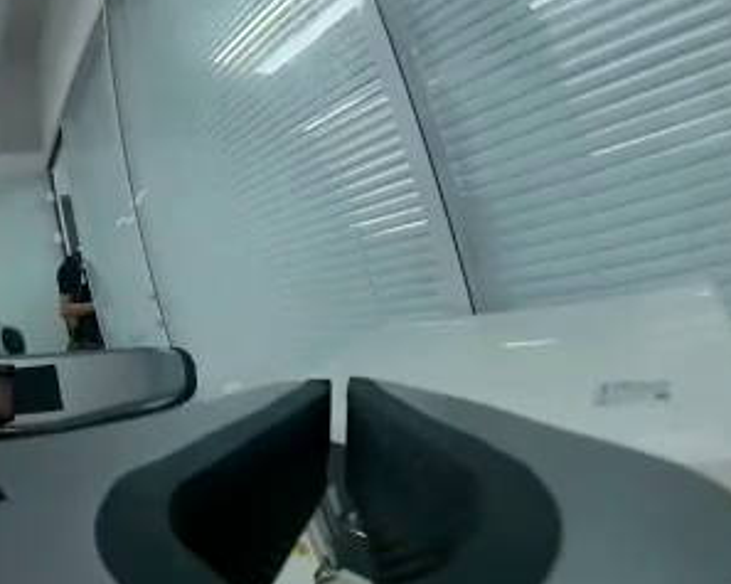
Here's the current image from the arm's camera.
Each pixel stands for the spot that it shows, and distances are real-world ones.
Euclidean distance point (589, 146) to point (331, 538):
0.532 metres
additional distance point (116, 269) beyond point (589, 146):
1.073 metres
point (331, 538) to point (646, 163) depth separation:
0.088 metres
